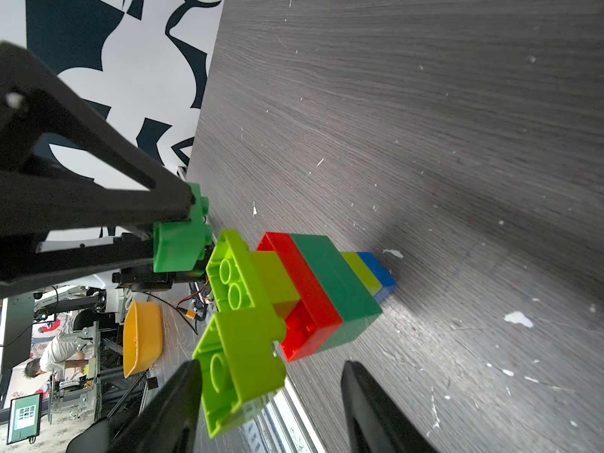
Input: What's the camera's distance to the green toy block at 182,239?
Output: 0.111 m.
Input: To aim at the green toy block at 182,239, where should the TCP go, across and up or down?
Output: Left: 0.042 m, up: 0.034 m.
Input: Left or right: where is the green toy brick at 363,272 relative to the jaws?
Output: Right.
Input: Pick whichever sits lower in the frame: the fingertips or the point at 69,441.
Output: The point at 69,441.
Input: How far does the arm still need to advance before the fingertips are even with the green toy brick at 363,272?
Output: 0.084 m.
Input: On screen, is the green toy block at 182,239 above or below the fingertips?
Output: Above.
